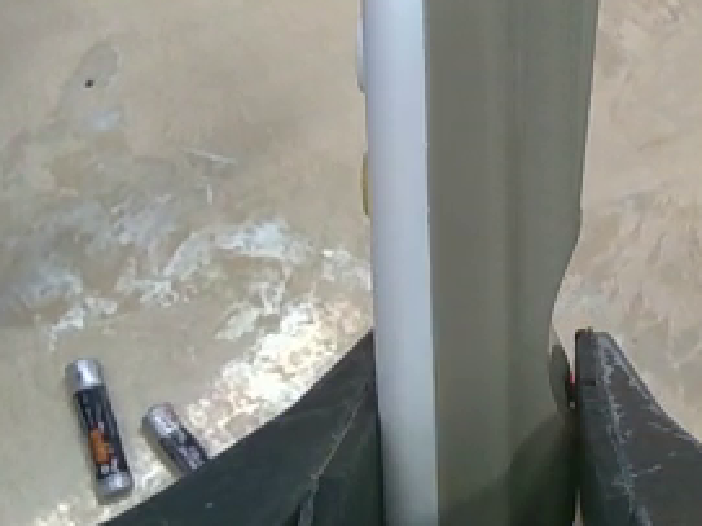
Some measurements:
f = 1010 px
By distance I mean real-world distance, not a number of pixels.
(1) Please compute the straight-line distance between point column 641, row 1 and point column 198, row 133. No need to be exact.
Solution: 241 millimetres.
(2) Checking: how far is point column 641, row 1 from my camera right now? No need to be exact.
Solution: 492 millimetres.
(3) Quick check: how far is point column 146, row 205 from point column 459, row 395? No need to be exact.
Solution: 283 millimetres.
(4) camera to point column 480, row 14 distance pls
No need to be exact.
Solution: 92 millimetres.
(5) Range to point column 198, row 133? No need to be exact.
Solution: 391 millimetres.
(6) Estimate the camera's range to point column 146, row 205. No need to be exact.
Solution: 373 millimetres.
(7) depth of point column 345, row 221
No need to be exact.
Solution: 392 millimetres.
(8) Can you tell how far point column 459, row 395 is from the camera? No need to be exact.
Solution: 104 millimetres.
